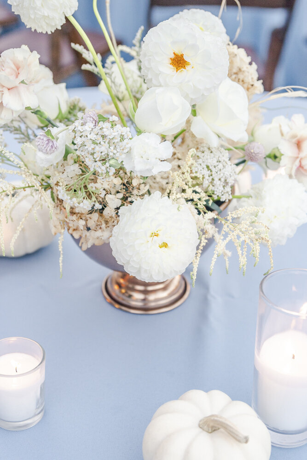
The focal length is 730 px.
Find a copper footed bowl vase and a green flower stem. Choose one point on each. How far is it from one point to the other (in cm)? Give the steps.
Copper footed bowl vase: pixel (136, 288), depth ~ 93.0 cm
Green flower stem: pixel (97, 65), depth ~ 79.6 cm
Offset in the image plane ~ 25.6 cm
Depth offset = 93.0 - 79.6 = 13.4 cm
Straight-line distance = sqrt(offset in the image plane**2 + depth offset**2) = sqrt(25.6**2 + 13.4**2) = 28.9 cm
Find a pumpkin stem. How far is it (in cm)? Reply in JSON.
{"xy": [223, 424], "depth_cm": 65.4}
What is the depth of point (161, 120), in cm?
73.9
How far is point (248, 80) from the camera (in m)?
0.91
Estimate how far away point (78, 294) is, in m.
0.95
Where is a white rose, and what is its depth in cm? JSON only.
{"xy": [223, 115], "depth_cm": 79.3}
